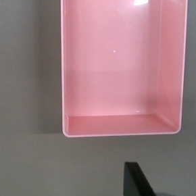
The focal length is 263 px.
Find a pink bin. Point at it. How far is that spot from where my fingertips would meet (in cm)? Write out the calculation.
Where the fingertips would meet: at (49, 166), depth ≈ 16.4 cm
Pink bin: at (173, 44), depth ≈ 54.3 cm
Forward = object depth - fingertip depth = 54.3 - 16.4 = 37.9 cm
Right of the fingertips ≈ 23.3 cm
Down from the fingertips ≈ -11.6 cm
Distance = sqrt(forward^2 + right^2 + down^2) = sqrt(37.9^2 + 23.3^2 + (-11.6)^2) = 46.0 cm
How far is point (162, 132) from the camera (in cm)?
53.4
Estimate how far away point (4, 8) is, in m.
0.576
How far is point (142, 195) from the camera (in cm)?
11.4
